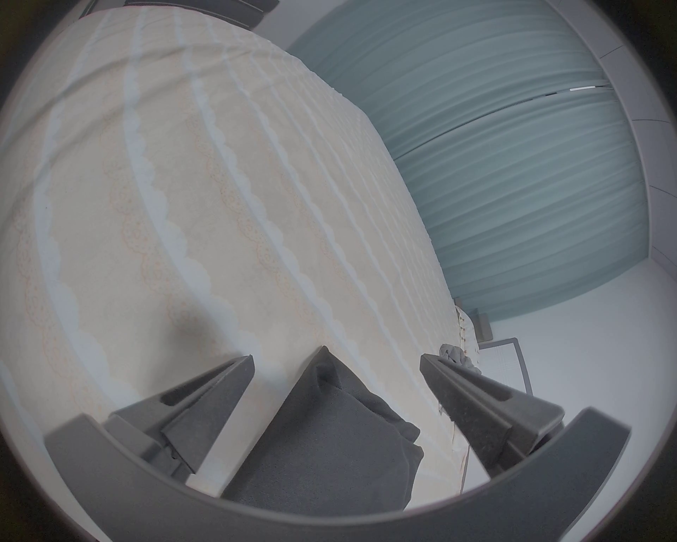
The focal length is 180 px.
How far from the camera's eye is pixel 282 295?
0.474 feet

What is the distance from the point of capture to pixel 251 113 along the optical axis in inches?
6.46

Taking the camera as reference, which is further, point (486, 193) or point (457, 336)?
point (486, 193)

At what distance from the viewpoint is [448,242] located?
129.2 cm

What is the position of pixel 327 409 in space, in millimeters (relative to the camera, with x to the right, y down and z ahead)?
(-8, 100, 113)

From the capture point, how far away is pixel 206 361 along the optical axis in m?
0.086

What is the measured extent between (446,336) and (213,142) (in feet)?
2.775

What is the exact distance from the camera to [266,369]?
0.373ft

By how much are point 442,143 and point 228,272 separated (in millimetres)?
1484

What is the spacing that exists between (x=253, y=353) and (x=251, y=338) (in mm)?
10

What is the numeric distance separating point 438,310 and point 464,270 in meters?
0.968

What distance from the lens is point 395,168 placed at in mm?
937

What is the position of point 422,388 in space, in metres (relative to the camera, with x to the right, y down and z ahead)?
(0.179, 0.246, 0.323)

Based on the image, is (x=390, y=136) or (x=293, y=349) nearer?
(x=293, y=349)

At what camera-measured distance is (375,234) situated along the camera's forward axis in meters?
0.329

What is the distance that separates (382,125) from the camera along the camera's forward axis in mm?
1109

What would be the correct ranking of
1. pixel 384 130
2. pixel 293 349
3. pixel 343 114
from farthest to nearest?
pixel 384 130
pixel 343 114
pixel 293 349

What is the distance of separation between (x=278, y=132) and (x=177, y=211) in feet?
0.572

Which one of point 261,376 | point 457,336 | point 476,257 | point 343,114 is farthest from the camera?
point 476,257

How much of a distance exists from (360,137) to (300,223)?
54.5 cm

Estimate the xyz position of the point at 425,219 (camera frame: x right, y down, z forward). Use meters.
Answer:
(0.672, -0.400, 1.299)

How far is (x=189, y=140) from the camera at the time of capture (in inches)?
4.11

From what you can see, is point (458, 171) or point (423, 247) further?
point (458, 171)
